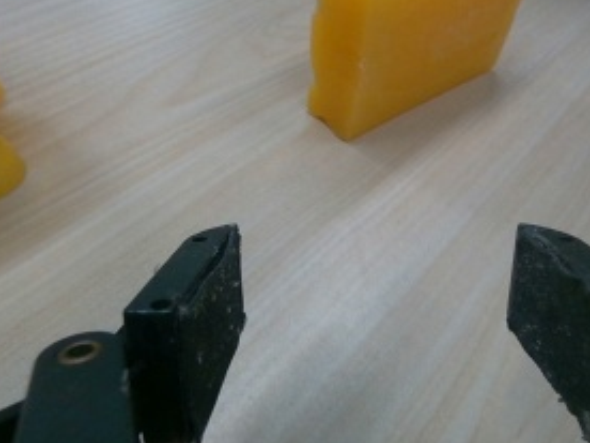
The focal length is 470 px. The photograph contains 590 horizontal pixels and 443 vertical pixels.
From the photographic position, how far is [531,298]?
0.09m

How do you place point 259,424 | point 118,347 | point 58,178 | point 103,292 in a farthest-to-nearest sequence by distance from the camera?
point 58,178 > point 103,292 > point 259,424 > point 118,347

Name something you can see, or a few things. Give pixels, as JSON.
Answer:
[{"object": "block", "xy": [411, 37]}]

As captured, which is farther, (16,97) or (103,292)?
(16,97)

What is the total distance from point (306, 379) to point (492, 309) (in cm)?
6.7

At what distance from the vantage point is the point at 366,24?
16.6 centimetres

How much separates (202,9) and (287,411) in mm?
224

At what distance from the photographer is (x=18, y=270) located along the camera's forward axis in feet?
0.48

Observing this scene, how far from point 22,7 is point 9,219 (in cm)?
14.5

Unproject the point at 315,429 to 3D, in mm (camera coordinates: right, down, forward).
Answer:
(6, 55, 122)

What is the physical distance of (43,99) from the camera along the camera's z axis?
20.2 cm

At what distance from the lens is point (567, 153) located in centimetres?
21.0

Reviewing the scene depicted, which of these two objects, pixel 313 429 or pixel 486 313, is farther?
pixel 486 313

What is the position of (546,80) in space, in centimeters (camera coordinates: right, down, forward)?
(14.4, -8.1, 25.2)

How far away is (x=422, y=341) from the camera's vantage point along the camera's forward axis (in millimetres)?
141

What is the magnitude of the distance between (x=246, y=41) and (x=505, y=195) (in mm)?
152

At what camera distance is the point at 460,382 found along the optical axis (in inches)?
5.22

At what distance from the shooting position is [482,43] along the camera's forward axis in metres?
0.23
